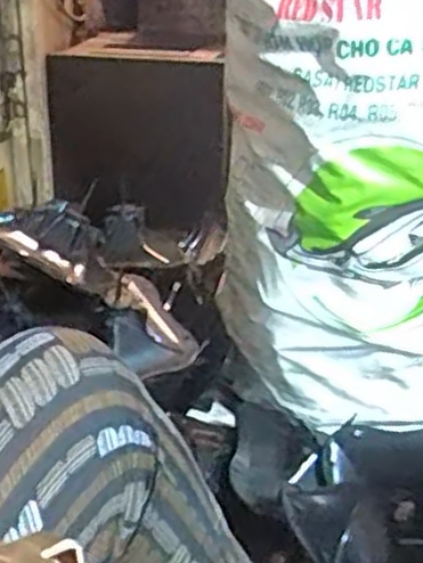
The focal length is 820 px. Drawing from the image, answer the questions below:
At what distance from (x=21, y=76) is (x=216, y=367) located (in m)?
0.69

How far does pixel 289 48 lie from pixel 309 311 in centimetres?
31.8

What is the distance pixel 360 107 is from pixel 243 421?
0.45 m

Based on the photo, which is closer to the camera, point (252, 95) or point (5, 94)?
point (252, 95)

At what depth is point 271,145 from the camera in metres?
0.98

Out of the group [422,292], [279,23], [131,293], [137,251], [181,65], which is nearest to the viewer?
[279,23]

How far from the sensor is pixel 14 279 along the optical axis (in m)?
1.10

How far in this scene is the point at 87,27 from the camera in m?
1.58

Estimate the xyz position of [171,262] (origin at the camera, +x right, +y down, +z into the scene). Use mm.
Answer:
(-61, -30, 1257)

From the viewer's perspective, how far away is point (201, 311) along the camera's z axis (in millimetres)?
1264

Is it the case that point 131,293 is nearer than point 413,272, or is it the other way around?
point 413,272

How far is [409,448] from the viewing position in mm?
997

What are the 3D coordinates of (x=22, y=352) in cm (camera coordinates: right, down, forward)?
(-12.0, 4.5, 52.1)

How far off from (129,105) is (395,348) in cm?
76.7

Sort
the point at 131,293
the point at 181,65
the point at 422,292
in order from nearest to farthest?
1. the point at 422,292
2. the point at 131,293
3. the point at 181,65

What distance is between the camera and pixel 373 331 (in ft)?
3.28

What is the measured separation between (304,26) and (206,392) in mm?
603

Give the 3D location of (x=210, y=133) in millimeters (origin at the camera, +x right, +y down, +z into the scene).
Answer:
(-2, -271, 1490)

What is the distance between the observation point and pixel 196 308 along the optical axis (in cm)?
126.5

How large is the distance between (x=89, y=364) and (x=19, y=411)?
0.06 m

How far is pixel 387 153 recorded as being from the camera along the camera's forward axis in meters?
0.90

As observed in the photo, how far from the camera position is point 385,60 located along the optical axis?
0.85 metres

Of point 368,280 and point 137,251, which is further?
point 137,251
